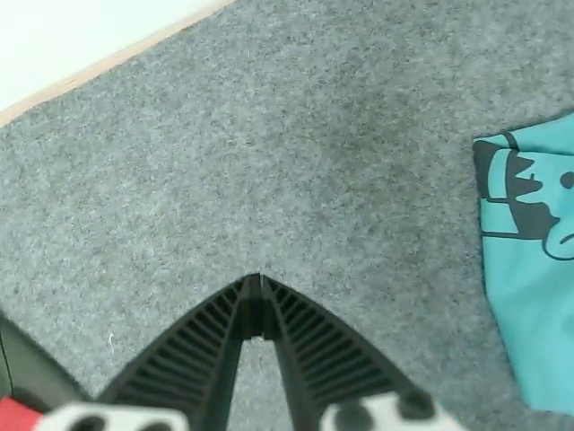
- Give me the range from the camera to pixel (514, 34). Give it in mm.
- 265 mm
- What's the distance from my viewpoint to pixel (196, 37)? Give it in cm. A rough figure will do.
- 30 cm
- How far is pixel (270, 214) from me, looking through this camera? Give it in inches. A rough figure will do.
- 11 in
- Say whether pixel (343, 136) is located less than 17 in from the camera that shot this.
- yep
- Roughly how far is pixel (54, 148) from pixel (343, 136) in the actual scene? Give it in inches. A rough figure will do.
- 8 in
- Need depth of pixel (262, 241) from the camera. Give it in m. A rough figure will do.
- 0.27 m
